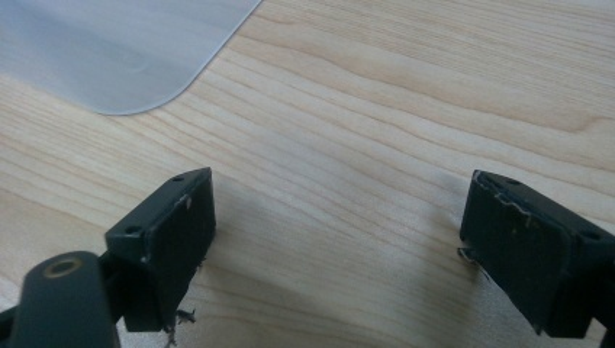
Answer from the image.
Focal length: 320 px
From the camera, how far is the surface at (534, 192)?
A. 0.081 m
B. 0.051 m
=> A
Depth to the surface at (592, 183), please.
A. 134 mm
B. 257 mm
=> A
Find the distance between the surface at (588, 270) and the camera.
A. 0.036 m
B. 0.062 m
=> B
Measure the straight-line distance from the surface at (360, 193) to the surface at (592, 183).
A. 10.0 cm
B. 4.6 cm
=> A
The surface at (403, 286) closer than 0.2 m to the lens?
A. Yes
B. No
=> A
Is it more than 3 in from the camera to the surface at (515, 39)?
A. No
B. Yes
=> B
